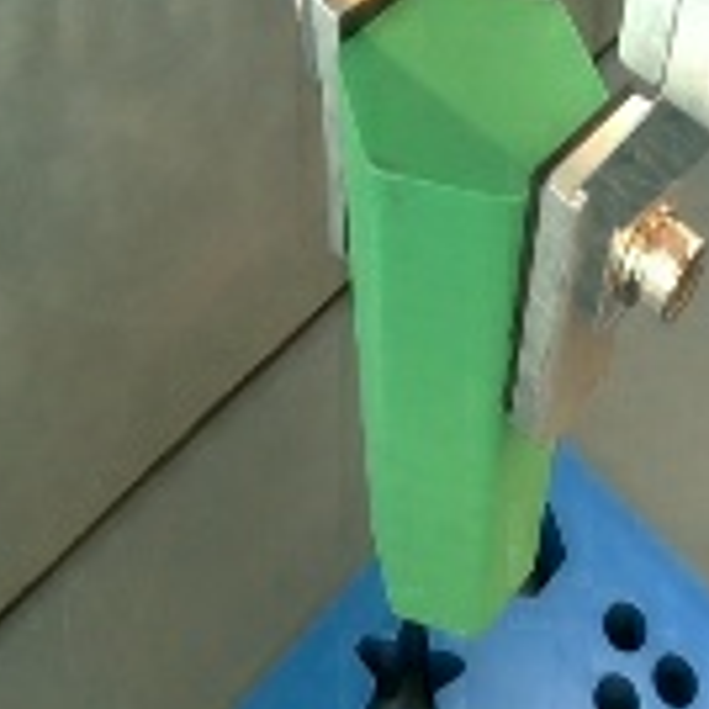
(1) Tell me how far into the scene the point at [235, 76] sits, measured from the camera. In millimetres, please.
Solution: 472
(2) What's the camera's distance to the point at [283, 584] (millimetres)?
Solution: 420
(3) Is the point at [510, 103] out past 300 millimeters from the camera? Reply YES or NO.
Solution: NO
